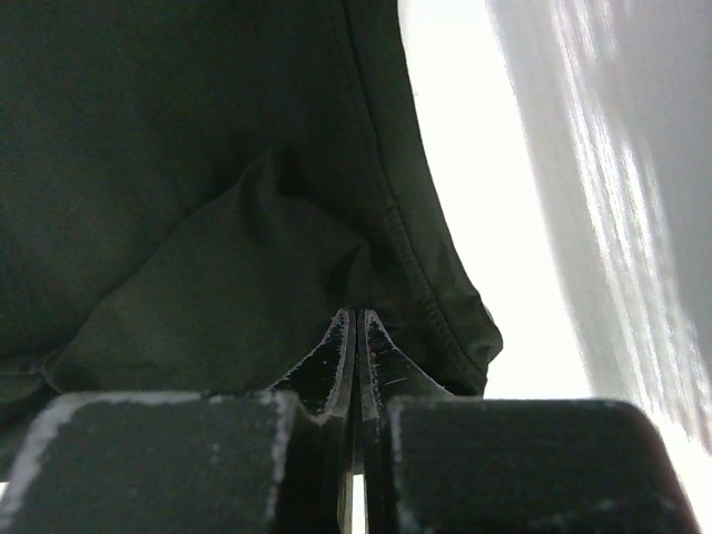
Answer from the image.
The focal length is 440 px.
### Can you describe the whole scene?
A dark, blackish-green piece of fabric with stitched edges and a few creases lies on a bright white surface. A dark two-fingered gripper reaches in from the bottom, with its pointed tips together over the cloth. On the right, a pale grey area shows streaks of reflected light.

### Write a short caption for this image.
Gripper over dark, creased fabric

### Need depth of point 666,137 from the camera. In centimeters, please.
13.7 cm.

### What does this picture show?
It shows a dark gripper with its tips over a wrinkled, dark piece of cloth on a white surface.

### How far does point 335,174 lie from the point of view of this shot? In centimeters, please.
15.2 cm.

